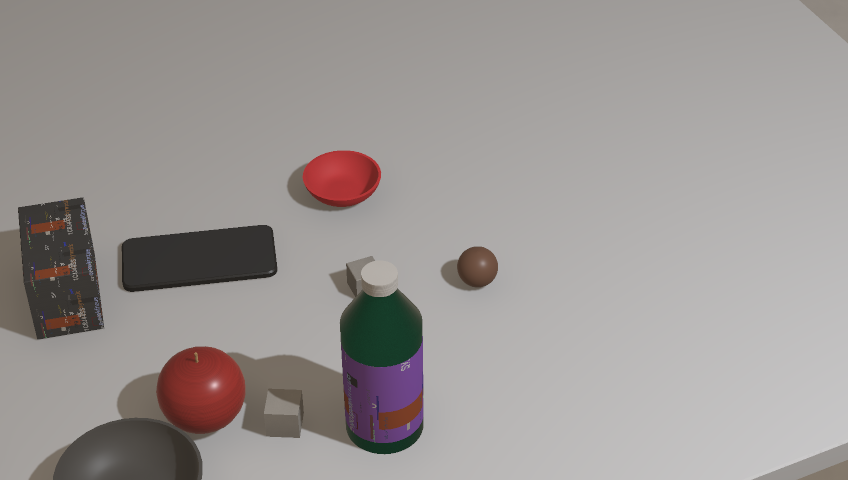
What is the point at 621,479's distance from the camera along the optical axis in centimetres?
139.3

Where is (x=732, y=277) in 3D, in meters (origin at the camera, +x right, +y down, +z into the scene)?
(0.302, 0.037, 1.579)

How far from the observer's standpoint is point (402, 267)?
1593 mm

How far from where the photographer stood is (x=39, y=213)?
60.72 inches

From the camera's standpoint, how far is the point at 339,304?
1555 millimetres

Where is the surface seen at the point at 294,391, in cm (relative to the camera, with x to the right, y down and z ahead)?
(-11.5, 13.4, 143.1)

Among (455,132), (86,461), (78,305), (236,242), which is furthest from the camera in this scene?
(455,132)

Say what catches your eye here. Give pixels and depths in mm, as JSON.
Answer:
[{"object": "phone", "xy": [198, 258], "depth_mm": 1593}, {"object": "bottle", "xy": [382, 364], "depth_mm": 1339}]

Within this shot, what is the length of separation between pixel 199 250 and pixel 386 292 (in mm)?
348

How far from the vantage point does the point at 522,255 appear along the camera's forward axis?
160.5cm

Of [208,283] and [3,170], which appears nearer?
[208,283]

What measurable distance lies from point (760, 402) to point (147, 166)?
2.253ft

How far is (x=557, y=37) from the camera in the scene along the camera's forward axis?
188.3 cm

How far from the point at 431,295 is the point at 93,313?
0.32 m

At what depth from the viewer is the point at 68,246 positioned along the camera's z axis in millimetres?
1507

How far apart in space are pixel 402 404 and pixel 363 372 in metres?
0.05

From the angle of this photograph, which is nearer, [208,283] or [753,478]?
[753,478]

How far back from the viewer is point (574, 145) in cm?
173.4
